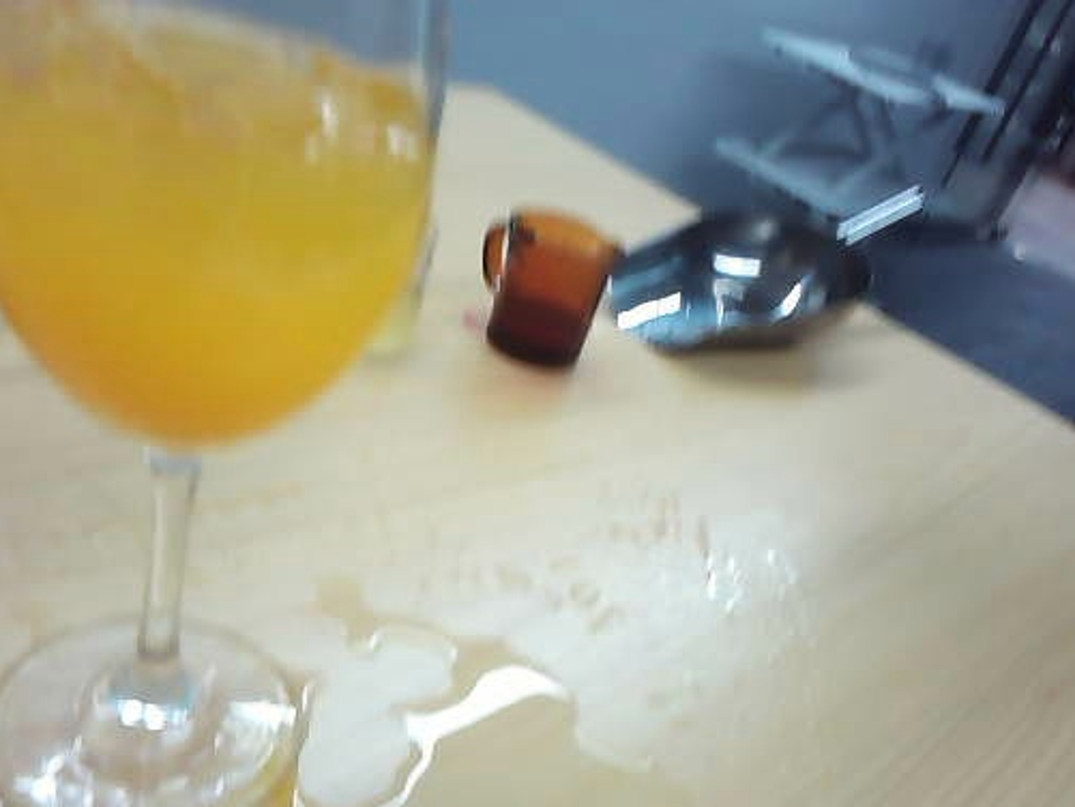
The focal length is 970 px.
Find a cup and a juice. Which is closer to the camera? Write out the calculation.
Cup: pixel (546, 262), depth: about 45.6 cm
Juice: pixel (194, 192), depth: about 13.6 cm
Compare the depths: 13.6 < 45.6
Answer: juice
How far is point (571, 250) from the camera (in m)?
0.47
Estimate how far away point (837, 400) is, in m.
0.56
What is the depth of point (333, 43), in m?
0.15
